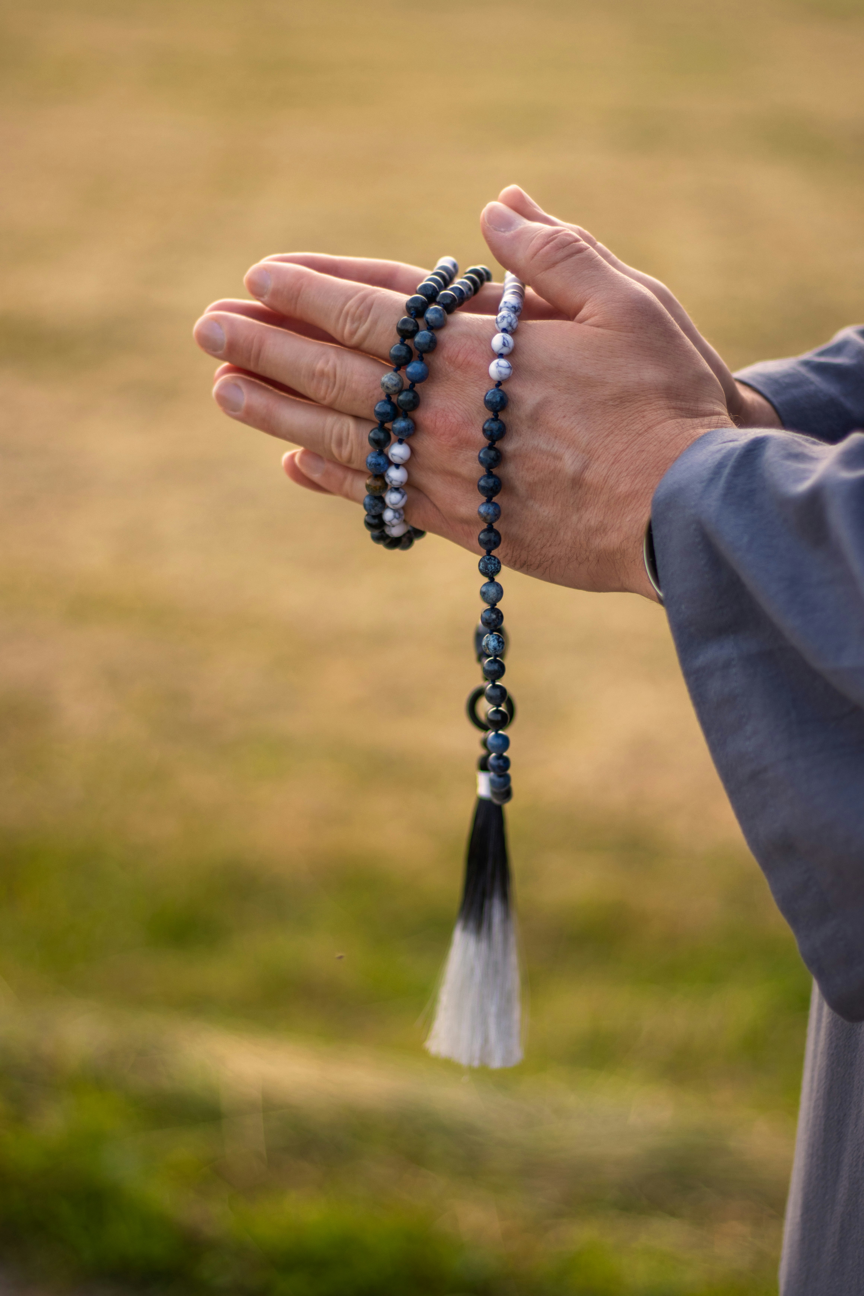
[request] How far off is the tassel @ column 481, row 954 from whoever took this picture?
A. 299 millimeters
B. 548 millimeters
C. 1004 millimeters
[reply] B
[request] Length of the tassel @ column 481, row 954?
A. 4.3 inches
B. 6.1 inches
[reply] A
